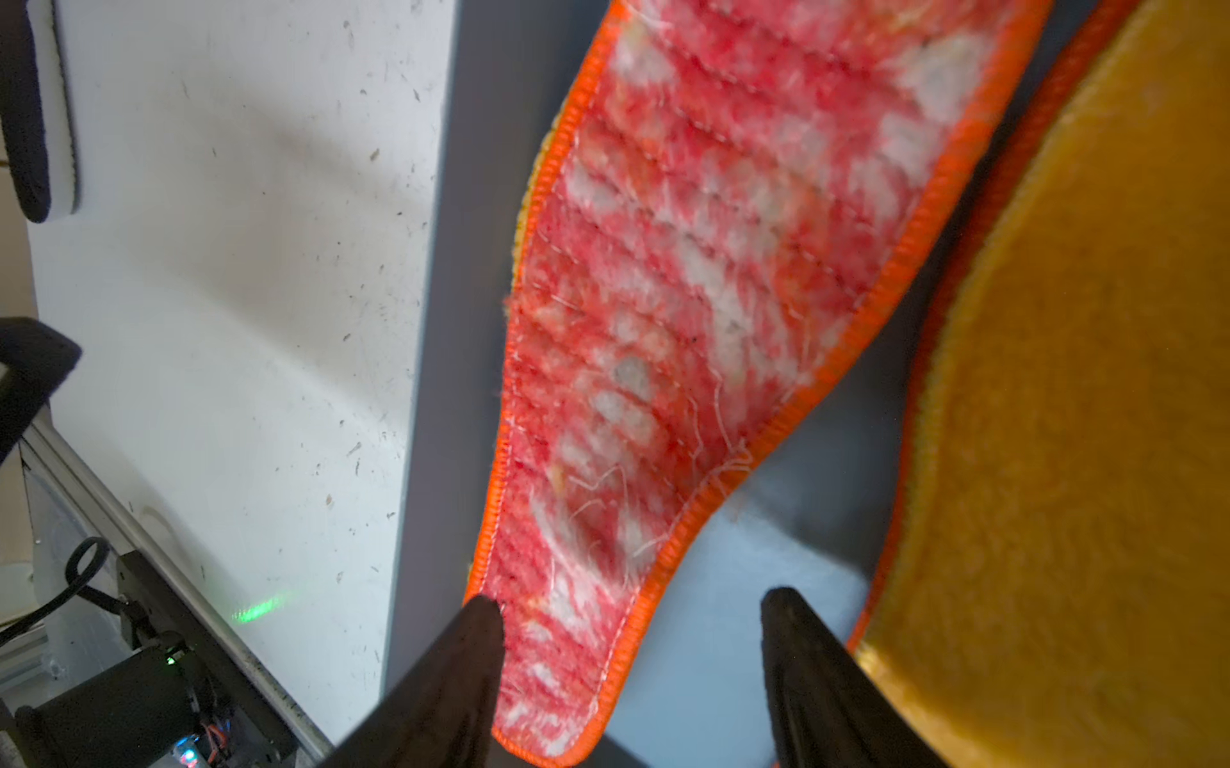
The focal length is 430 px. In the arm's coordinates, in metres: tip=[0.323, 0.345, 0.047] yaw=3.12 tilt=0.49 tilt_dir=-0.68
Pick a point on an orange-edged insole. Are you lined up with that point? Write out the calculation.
Orange-edged insole: at (766, 142)
Spot straight below the gripper: (654, 575)
Offset right in the picture: about 0.023 m
Offset up in the picture: about 0.094 m
Picture right, in the arm's axes = (cos(yaw), sin(yaw)) = (cos(3.12), sin(3.12)) = (-1.000, 0.022)
Picture up, in the arm's axes = (-sin(yaw), cos(yaw)) = (-0.022, -1.000)
Move = offset right * picture right + offset up * picture up = 0.023 * (-1.000, 0.022) + 0.094 * (-0.022, -1.000) = (-0.025, -0.093) m
Target = tip + move = (0.323, 0.345) + (-0.025, -0.093) = (0.298, 0.252) m
Length of the move = sqrt((-0.025)^2 + (-0.093)^2) = 0.096 m
Lined up (within 0.02 m)? 0.096 >= 0.02, so no
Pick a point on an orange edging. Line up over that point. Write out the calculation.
Orange edging: at (988, 198)
Spot straight below the gripper: (654, 575)
Offset right in the picture: about 0.061 m
Offset up in the picture: about 0.083 m
Picture right, in the arm's axes = (cos(yaw), sin(yaw)) = (cos(3.12), sin(3.12)) = (-1.000, 0.022)
Picture up, in the arm's axes = (-sin(yaw), cos(yaw)) = (-0.022, -1.000)
Move = offset right * picture right + offset up * picture up = 0.061 * (-1.000, 0.022) + 0.083 * (-0.022, -1.000) = (-0.063, -0.082) m
Target = tip + move = (0.323, 0.345) + (-0.063, -0.082) = (0.260, 0.263) m
Length of the move = sqrt((-0.063)^2 + (-0.082)^2) = 0.103 m
Lined up already (within 0.02 m)? 0.103 >= 0.02, so no
